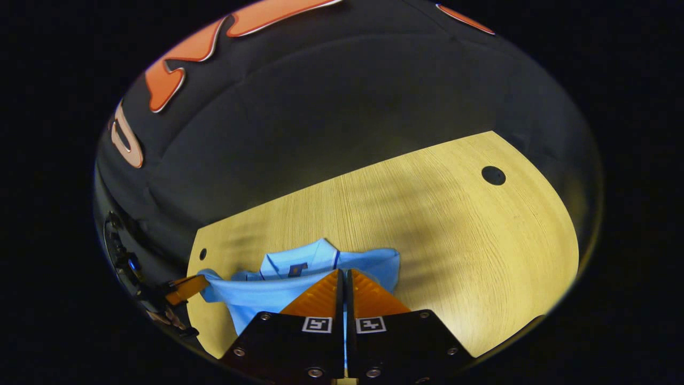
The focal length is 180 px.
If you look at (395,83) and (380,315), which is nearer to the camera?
(380,315)

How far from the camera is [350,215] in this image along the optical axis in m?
0.30

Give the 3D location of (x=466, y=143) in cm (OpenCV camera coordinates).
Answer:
(27.5, -13.5, 29.3)

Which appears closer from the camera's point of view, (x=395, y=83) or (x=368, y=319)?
(x=368, y=319)

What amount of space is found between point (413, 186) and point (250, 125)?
294mm

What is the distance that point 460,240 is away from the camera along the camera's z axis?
0.19 meters

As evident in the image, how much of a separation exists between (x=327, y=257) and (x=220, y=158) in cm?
28.3

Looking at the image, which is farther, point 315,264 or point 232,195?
point 232,195

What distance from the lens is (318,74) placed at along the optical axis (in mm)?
163

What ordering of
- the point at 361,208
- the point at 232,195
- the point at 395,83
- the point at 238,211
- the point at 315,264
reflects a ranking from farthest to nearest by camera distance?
the point at 238,211
the point at 232,195
the point at 361,208
the point at 315,264
the point at 395,83

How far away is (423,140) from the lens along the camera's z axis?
0.30 metres

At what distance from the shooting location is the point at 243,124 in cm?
21.0

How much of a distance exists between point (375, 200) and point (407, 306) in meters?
0.20

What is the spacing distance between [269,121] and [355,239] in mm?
248

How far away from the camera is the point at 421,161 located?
312 mm

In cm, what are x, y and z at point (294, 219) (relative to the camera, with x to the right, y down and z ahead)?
(-10.0, 5.3, 34.1)

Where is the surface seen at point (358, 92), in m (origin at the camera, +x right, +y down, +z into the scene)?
(0.021, -0.163, 0.195)

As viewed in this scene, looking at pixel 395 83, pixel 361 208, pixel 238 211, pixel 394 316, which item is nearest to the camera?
pixel 394 316

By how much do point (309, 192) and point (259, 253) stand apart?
0.19m

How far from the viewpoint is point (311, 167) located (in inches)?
12.92

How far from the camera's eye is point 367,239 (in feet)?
0.84

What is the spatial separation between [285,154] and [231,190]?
0.19 metres

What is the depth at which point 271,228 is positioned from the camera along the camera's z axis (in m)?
0.35
